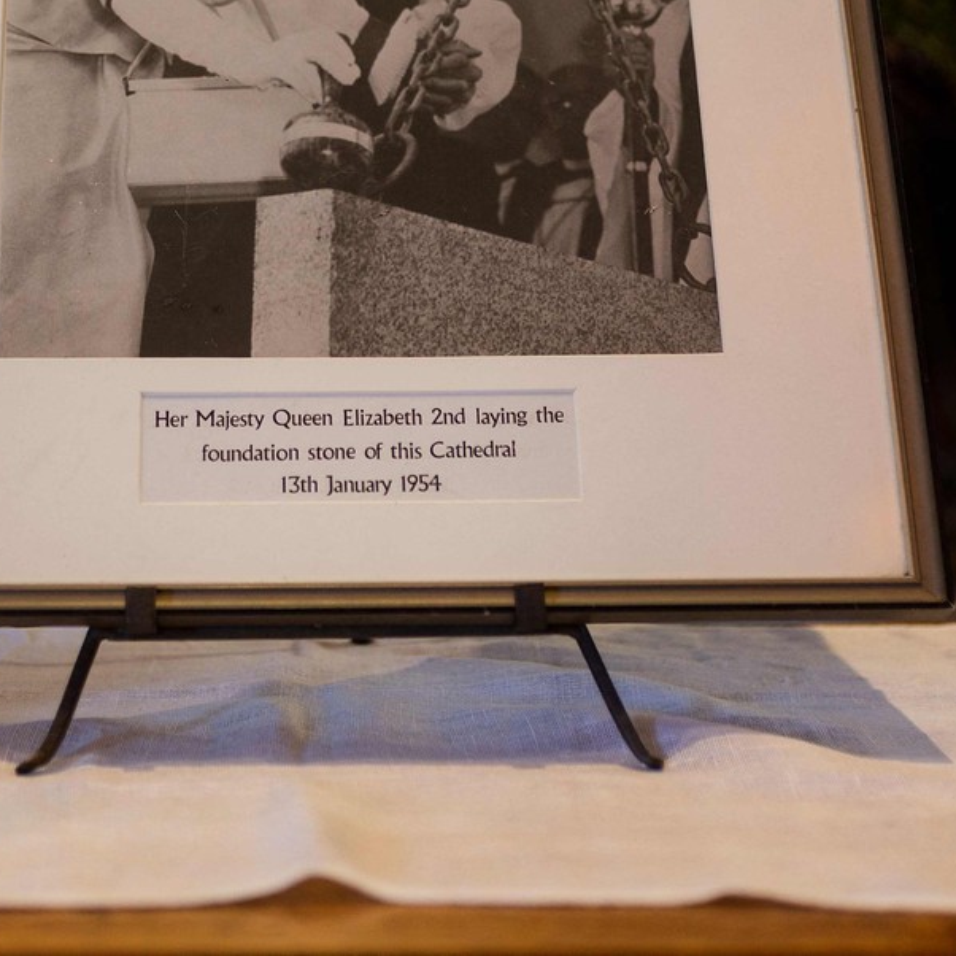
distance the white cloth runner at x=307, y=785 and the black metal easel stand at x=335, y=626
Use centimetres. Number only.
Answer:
5.5
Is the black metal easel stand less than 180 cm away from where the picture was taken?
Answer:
yes
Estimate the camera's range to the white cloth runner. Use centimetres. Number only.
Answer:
91.4
